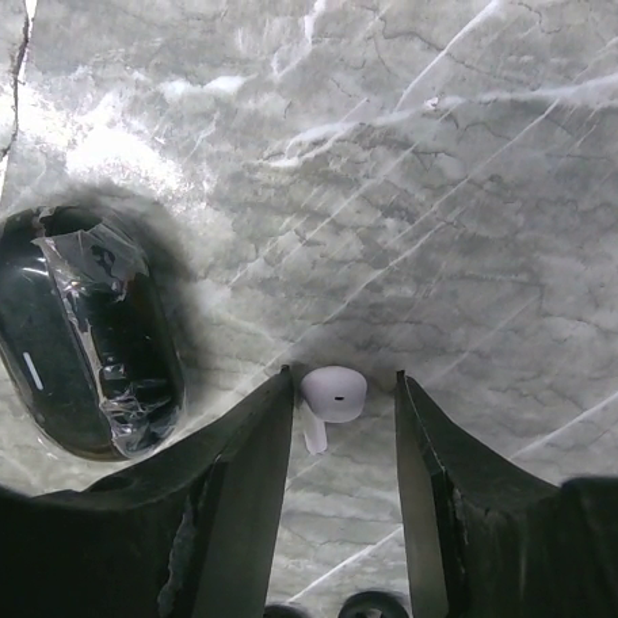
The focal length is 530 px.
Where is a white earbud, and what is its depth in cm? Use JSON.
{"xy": [332, 389], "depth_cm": 14.5}
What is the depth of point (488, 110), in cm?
11.9
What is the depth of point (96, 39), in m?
0.112
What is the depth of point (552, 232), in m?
0.132
